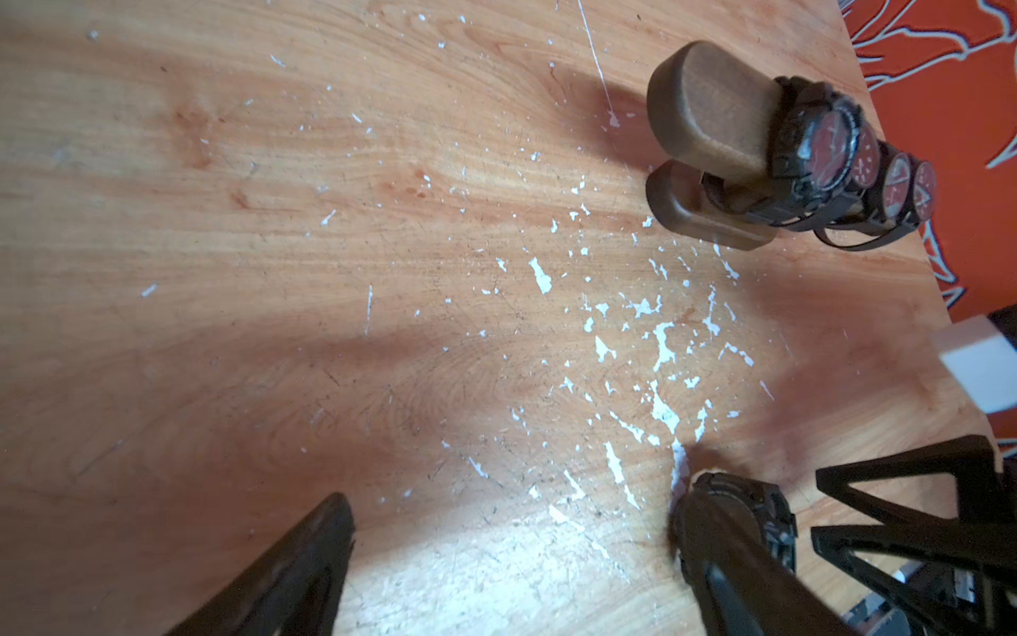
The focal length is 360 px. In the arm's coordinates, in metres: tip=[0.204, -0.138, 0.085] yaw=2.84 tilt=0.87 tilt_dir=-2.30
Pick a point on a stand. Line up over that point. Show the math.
Stand: at (710, 111)
Going straight down, the gripper lands at: (444, 476)
Offset right in the image ≈ 0.098 m
Offset up in the image ≈ 0.153 m
Image right, in the arm's axes = (cos(yaw), sin(yaw)) = (cos(2.84), sin(2.84)) = (-0.955, 0.297)
Image up, in the arm's axes = (-sin(yaw), cos(yaw)) = (-0.297, -0.955)
Move = offset right × image right + offset up × image up = 0.098 × (-0.955, 0.297) + 0.153 × (-0.297, -0.955) = (-0.139, -0.117) m
Target = tip + move = (0.204, -0.138) + (-0.139, -0.117) = (0.065, -0.255) m
Distance to move = √((-0.139)² + (-0.117)²) = 0.182 m
Lined up already (within 0.02 m)? 0.182 ≥ 0.02, so no
